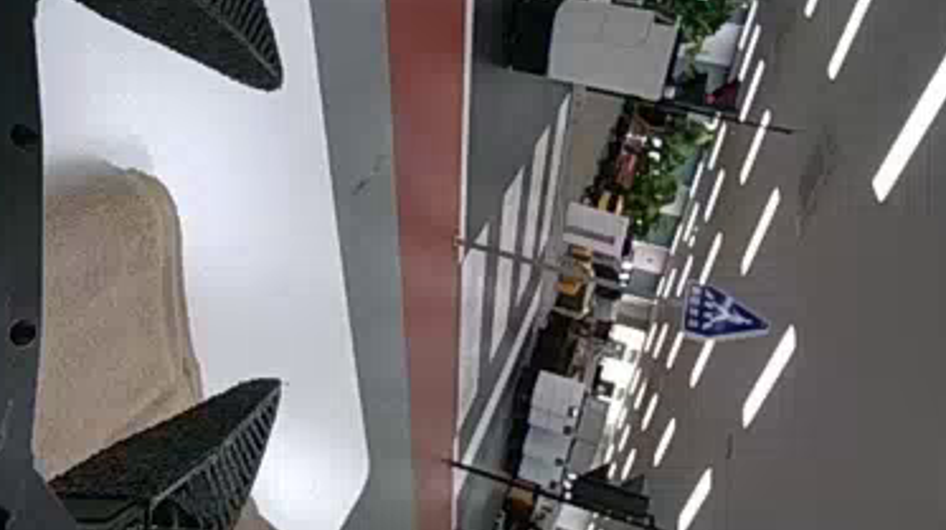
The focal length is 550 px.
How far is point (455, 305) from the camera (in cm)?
431.5
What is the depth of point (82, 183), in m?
0.31
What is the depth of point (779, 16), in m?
9.45
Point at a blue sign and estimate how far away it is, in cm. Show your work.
Location: (716, 318)
Endpoints: (683, 311), (754, 311)
Span in pixels = 754 − 683 = 71 px
Real span ≈ 42.0 cm
Depth = focal length × real span ÷ span in pixels = 550 × 42.0 ÷ 71 = 325.4 cm
